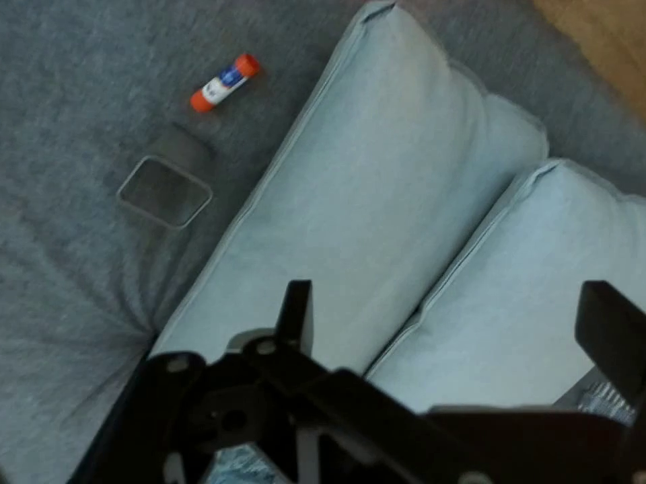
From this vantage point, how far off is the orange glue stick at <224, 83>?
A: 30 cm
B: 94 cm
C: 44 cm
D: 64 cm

D

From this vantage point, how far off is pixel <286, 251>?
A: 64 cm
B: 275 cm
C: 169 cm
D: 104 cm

A

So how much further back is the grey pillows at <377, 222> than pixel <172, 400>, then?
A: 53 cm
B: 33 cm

A

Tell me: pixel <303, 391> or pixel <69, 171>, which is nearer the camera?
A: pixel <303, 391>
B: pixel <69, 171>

A

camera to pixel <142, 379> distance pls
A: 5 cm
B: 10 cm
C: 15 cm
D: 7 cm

B

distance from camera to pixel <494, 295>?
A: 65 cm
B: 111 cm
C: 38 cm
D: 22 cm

A

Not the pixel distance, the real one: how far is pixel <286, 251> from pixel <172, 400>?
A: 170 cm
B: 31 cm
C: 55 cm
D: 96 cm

C

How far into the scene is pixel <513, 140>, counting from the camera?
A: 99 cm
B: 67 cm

B

